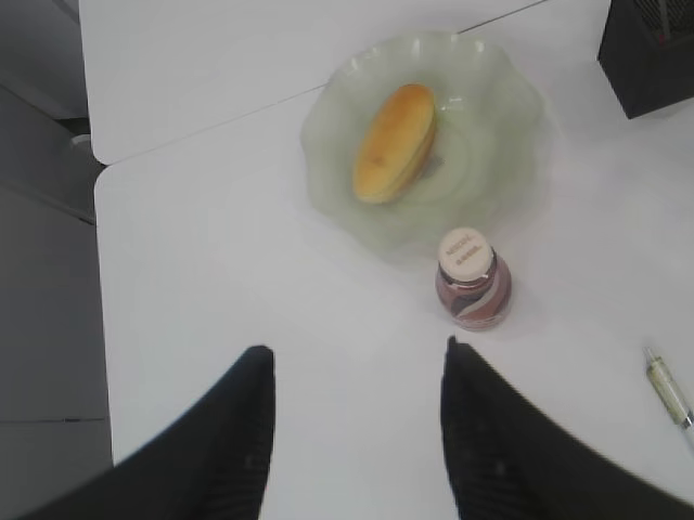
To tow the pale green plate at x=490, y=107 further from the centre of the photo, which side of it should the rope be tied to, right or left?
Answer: right
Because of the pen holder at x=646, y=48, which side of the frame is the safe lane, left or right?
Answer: left
